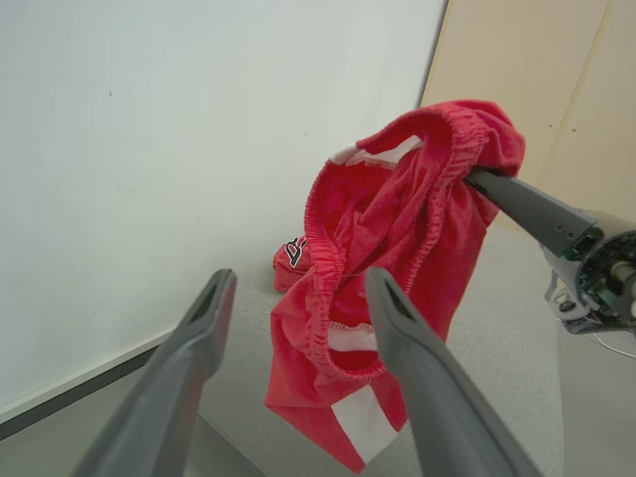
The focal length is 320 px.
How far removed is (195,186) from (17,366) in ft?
1.554

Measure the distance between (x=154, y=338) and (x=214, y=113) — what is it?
21.32 inches

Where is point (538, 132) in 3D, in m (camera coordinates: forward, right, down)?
(1.158, 0.754, -0.361)

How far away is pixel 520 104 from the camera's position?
1.180 metres

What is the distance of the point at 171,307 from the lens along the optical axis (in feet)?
2.499

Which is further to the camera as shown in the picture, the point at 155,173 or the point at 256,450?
the point at 155,173

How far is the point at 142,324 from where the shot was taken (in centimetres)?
70.6

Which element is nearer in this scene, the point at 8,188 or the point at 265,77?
the point at 8,188

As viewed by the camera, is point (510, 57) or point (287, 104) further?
point (510, 57)

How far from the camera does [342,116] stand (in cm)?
111.7

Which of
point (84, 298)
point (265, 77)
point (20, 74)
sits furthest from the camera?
point (265, 77)

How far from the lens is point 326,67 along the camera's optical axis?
96.0 centimetres

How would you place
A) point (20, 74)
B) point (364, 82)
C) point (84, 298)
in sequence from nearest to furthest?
point (20, 74) → point (84, 298) → point (364, 82)

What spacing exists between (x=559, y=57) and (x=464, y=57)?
12.00 inches

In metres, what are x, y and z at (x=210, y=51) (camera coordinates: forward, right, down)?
(0.636, -0.213, -0.372)

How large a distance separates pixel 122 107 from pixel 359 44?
2.627ft

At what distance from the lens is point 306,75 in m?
0.899

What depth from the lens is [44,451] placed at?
1.726 feet

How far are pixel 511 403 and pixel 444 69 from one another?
128.8 cm

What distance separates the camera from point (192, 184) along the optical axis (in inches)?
27.70

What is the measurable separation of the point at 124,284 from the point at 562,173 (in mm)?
1389

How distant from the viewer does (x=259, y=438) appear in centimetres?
44.7

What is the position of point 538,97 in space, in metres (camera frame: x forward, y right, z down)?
(1.156, 0.753, -0.481)
